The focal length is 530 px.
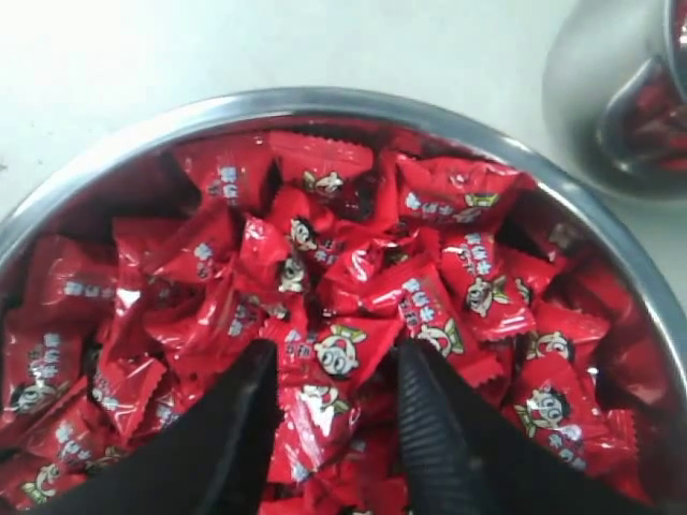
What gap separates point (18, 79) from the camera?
18.6cm

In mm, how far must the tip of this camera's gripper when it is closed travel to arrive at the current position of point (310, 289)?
45

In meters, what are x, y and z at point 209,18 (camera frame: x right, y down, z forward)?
(-0.046, -0.075, 0.185)

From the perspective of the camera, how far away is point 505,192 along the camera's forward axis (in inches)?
5.75

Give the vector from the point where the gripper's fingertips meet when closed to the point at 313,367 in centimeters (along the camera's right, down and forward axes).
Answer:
(-0.7, 0.5, 2.8)

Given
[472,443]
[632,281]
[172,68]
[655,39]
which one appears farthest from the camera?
[172,68]

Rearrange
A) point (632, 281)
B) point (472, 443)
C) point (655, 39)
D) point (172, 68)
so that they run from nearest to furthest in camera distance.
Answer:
point (472, 443), point (655, 39), point (632, 281), point (172, 68)

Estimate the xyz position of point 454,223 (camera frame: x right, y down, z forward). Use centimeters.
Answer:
(3.3, -0.3, 15.5)

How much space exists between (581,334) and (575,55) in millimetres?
84

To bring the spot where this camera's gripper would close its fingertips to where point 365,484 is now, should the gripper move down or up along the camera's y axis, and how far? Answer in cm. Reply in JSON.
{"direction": "down", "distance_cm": 3.9}

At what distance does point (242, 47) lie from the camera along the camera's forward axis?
18.5 cm

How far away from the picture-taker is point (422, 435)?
9.5 cm

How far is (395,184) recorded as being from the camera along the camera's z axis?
15.7 centimetres

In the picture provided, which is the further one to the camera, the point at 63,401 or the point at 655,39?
the point at 63,401

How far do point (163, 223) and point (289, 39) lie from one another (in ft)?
0.25

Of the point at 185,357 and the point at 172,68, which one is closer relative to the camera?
the point at 185,357

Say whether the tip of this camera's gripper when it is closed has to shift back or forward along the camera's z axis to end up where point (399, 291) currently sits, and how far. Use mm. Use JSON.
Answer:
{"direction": "forward", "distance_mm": 32}

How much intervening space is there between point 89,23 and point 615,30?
165 millimetres

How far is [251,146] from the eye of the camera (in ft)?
0.51

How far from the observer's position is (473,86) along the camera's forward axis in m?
0.18

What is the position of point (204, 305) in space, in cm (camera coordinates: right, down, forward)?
(-4.1, 2.1, 15.8)

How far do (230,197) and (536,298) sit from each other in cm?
10.2

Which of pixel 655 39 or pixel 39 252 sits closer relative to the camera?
pixel 655 39

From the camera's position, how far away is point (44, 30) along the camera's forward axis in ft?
0.61

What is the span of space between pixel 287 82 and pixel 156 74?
4.6 cm

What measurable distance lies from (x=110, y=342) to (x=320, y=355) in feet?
0.23

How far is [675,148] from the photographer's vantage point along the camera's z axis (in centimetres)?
11.9
